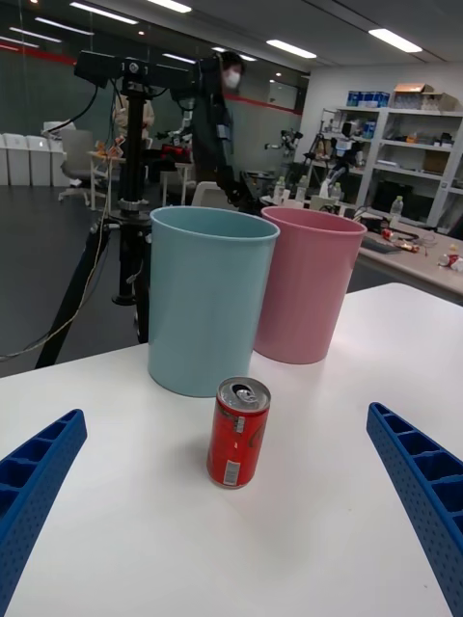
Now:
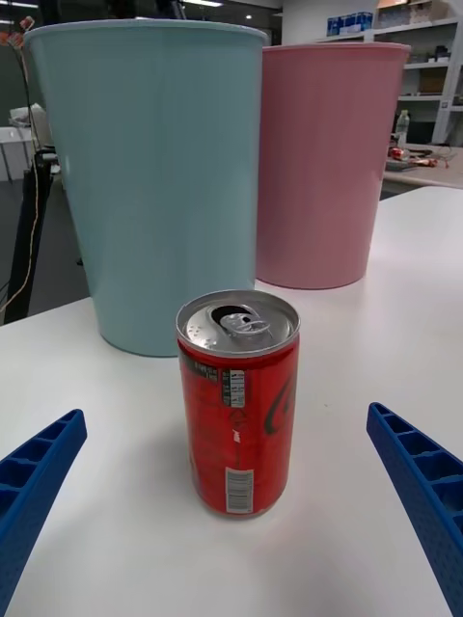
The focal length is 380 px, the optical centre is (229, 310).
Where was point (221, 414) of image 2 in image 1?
[231, 434]
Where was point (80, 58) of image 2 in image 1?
[184, 245]
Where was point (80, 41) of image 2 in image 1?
[186, 239]
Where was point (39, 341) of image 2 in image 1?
[111, 373]
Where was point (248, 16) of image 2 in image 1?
[278, 74]
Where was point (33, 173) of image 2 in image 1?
[98, 234]
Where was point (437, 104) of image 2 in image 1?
[437, 183]
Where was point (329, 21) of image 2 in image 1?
[350, 93]
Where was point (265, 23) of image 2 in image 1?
[293, 82]
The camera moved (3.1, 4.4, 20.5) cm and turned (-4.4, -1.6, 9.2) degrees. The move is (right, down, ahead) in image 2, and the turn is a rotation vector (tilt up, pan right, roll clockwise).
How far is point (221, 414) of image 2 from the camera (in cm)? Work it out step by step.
In image 1: (231, 434)
Lens distortion: small
With the camera's turn undone = (231, 434) rotated by (4.4, 1.6, -9.2) degrees = (259, 400)
Disparity in x = 259 − 221 = 38 px
Pixels from centre = 259 − 229 = 30 px
Depth = (focal length × move right − pixels from centre × move ahead) / disparity = (380 × 3.1 − 30 × 20.5) / 38 = (1178 − 615) / 38 = 563 / 38 = 14.8 cm
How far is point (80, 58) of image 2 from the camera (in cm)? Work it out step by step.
In image 1: (184, 245)
Lens distortion: small
With the camera's turn undone = (184, 245) rotated by (4.4, 1.6, -9.2) degrees = (182, 222)
Disparity in y = 222 − 58 = 164 px
Pixels from centre = 222 − 310 = -88 px
Depth = (focal length × move down − pixels from centre × move ahead) / disparity = (380 × 4.4 − (-88) × 20.5) / 164 = (1672 − (-1804)) / 164 = 3476 / 164 = 21.2 cm
